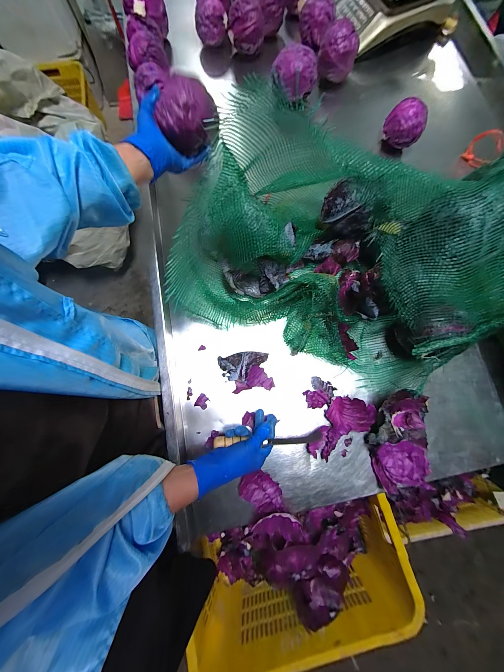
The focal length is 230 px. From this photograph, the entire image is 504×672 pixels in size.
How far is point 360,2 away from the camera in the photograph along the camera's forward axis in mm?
703

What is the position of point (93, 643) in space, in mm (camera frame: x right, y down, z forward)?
(-164, 317, 230)

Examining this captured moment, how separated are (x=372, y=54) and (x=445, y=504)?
1.603 m

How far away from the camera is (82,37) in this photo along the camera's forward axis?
1.420m

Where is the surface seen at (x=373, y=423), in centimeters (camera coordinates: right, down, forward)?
(23.7, 17.2, 44.0)

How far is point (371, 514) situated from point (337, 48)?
51.85 inches

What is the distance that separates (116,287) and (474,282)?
61.85 inches

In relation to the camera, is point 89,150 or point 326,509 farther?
point 326,509

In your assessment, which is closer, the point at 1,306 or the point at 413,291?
the point at 1,306

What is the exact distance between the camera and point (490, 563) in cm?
106.8

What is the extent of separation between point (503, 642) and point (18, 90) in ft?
9.813

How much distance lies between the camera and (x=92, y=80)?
1.463 m

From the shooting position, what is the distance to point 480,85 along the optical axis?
0.751 m

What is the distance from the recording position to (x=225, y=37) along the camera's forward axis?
0.692m

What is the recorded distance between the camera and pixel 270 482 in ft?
1.422

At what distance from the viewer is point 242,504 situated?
1.435 feet

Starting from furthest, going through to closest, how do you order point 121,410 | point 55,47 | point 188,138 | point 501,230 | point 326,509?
1. point 55,47
2. point 326,509
3. point 188,138
4. point 501,230
5. point 121,410

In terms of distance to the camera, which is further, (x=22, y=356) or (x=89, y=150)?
(x=89, y=150)

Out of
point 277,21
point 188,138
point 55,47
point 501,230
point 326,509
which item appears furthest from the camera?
point 55,47

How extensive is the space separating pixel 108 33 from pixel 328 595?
2818 mm

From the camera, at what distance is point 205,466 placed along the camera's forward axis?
0.342m

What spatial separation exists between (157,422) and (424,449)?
504 mm

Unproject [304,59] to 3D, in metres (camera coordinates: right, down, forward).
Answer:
(0.135, -0.723, 0.597)
